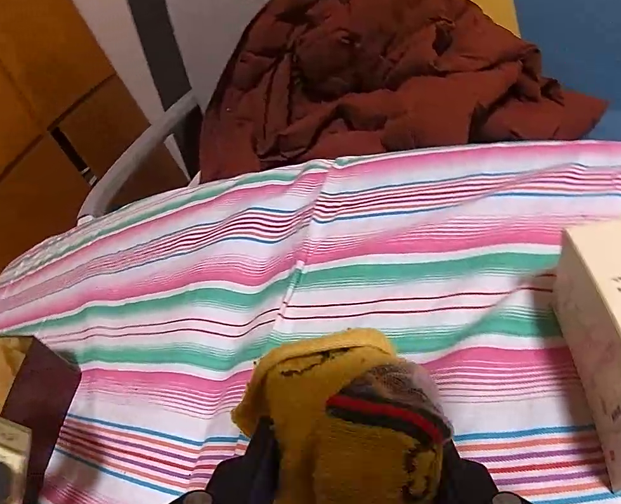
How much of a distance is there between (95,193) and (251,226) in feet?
1.866

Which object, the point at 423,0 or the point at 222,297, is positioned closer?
the point at 222,297

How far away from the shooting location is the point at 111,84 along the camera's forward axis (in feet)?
4.013

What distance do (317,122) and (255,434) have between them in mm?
584

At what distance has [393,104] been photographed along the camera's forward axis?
50.2 centimetres

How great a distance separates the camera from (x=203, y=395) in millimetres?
210

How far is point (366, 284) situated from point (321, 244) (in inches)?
1.93

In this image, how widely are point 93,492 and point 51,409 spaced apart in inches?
3.57

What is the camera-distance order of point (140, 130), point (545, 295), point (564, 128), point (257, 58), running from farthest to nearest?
point (140, 130) → point (257, 58) → point (564, 128) → point (545, 295)

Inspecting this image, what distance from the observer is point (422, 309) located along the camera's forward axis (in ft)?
0.614

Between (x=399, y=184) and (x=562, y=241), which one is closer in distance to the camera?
(x=562, y=241)

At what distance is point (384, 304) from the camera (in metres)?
0.198

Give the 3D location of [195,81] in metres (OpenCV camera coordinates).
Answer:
(-0.293, -0.440, 0.893)

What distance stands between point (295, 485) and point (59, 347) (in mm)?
336

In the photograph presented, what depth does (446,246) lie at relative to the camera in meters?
0.210

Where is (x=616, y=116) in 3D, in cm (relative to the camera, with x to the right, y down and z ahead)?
(55.3, -29.2, 53.5)

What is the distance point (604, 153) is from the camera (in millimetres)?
217

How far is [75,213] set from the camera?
3.583 ft

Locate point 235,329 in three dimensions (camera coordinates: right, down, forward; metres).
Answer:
(-0.047, 0.047, 0.238)

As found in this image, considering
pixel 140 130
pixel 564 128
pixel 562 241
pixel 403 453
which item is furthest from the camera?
pixel 140 130

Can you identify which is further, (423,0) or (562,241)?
(423,0)

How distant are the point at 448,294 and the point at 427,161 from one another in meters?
0.125

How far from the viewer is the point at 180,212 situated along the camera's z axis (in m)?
0.376
